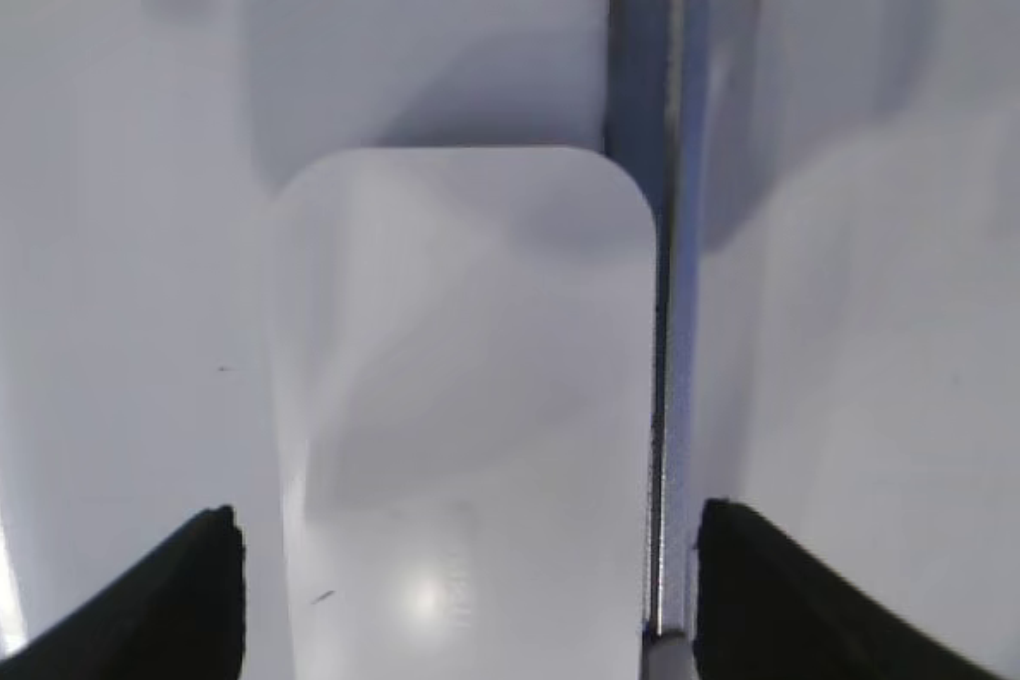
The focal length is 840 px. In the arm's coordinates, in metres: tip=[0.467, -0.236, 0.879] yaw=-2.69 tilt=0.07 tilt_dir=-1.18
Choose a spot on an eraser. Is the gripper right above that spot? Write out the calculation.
Eraser: pixel (462, 466)
Going straight down, the gripper lands at: (463, 476)
Error right in the image ~ 0.000 m
Error up in the image ~ 0.001 m
Image right, in the arm's axes = (cos(yaw), sin(yaw)) = (cos(-2.69), sin(-2.69)) = (-0.900, -0.436)
Image up, in the arm's axes = (-sin(yaw), cos(yaw)) = (0.436, -0.900)
Move = error right * image right + error up * image up = 0.000 * (-0.900, -0.436) + 0.001 * (0.436, -0.900) = (0.000, -0.001) m
Target = tip + move = (0.467, -0.236) + (0.000, -0.001) = (0.467, -0.237) m
Distance to move = sqrt(0.000**2 + (-0.001)**2) = 0.001 m
Lined up (within 0.02 m)? 0.001 < 0.02, so yes
